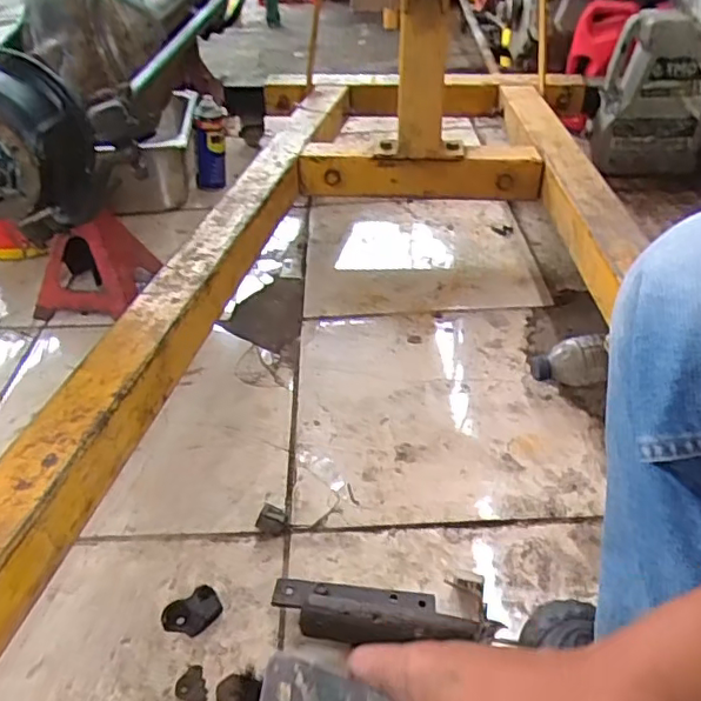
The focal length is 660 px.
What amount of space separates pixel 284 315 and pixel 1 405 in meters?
0.418

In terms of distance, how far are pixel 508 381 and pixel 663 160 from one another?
74.7 cm

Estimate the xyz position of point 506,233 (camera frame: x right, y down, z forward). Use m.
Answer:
(0.286, -0.215, 1.218)

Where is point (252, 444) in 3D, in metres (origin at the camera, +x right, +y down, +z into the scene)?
(-0.123, 0.117, 0.833)

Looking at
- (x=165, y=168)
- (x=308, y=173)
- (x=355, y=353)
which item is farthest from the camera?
(x=165, y=168)

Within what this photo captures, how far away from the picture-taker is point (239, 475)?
0.789 meters

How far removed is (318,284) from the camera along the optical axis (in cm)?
111.3

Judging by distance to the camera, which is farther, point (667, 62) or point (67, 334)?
point (667, 62)

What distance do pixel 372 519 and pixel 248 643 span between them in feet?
0.619

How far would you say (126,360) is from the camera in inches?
27.42

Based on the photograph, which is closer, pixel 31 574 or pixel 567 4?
pixel 31 574

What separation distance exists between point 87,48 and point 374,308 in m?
0.556

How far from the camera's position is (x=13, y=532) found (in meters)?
0.526

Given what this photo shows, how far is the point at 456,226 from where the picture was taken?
1.256 metres

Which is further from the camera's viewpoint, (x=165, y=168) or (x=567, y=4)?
(x=567, y=4)

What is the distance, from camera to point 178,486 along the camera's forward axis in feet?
2.543

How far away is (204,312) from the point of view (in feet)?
2.670

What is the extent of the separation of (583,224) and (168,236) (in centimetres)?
73.7

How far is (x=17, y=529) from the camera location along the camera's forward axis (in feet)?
1.732

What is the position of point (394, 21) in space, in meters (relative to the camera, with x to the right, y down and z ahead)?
(0.067, -0.499, 1.006)

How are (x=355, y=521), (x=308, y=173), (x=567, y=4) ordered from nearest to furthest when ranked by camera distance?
(x=355, y=521) < (x=308, y=173) < (x=567, y=4)

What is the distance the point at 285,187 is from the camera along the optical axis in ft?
3.457

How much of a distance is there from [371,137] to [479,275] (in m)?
0.603
